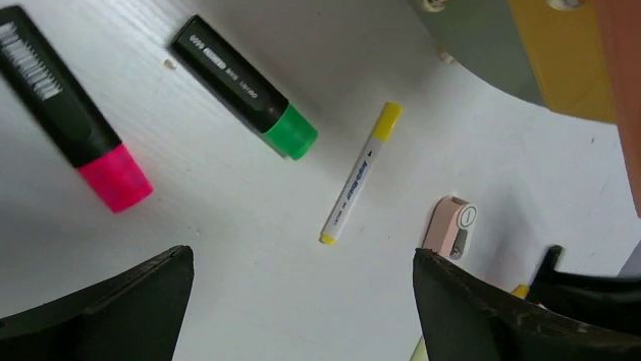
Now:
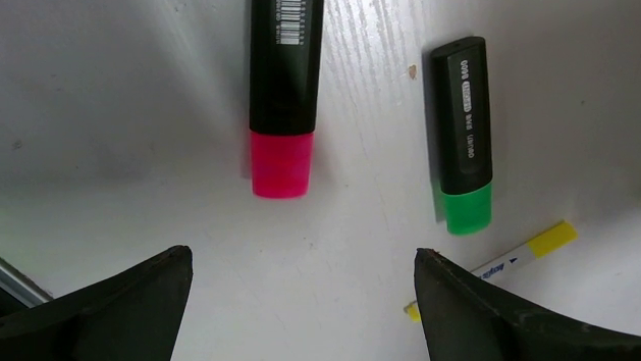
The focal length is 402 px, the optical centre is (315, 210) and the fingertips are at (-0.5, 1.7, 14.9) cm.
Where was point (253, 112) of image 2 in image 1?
[66, 155]
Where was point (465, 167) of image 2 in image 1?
[256, 106]
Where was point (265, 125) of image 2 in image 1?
[80, 159]
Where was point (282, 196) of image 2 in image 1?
[133, 202]
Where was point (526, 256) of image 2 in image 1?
[376, 145]
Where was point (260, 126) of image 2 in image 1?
[78, 162]
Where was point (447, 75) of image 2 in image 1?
[189, 52]
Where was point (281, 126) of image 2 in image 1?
[92, 152]
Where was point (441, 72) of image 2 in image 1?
[184, 52]
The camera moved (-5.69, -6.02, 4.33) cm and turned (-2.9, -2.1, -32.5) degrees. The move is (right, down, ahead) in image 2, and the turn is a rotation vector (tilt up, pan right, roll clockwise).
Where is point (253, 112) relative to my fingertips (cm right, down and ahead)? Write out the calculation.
Match in image 1: (66, 155)
Lens distortion: small
Corrected for the turn = (66, 155) rotated by (2.9, 2.1, 32.5) degrees = (155, 15)
Shift in x = 155 - 253 = -98 px
Pixels from centre = 155 - 315 = -160 px
Depth = (focal length · move right - pixels from centre · move ahead) / shift = (402 · (-5.69) - (-160) · 4.33) / (-98) = (-2287.38 - (-692.8)) / (-98) = -1594.58 / (-98) = 16.3 cm
Right of the camera = (x - centre x) · depth / focal length = (253 - 315) · 16.3 / 402 = -2.5 cm
Down from the camera = (y - centre y) · depth / focal length = (112 - 210) · 16.3 / 402 = -4.0 cm
Offset = (right, down, depth) - fingertips = (-2.5, -4.0, 16.3) - (-0.5, 1.7, 14.9) = (-2.0, -5.7, 1.4) cm
Would closing now pinch that exact spot? no
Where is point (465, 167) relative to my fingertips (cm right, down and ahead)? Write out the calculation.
Match in image 1: (256, 106)
Lens distortion: small
Corrected for the turn = (256, 106) rotated by (2.9, 2.1, 32.5) degrees = (341, 74)
Shift in x = 341 - 465 = -124 px
Pixels from centre = 341 - 315 = 26 px
Depth = (focal length · move right - pixels from centre · move ahead) / shift = (402 · (-5.69) - 26 · 4.33) / (-124) = (-2287.38 - 112.58) / (-124) = -2399.96 / (-124) = 19.4 cm
Right of the camera = (x - centre x) · depth / focal length = (465 - 315) · 19.4 / 402 = 7.2 cm
Down from the camera = (y - centre y) · depth / focal length = (167 - 210) · 19.4 / 402 = -2.1 cm
Offset = (right, down, depth) - fingertips = (7.2, -2.1, 19.4) - (-0.5, 1.7, 14.9) = (7.7, -3.8, 4.5) cm
Would closing now pinch that exact spot? no
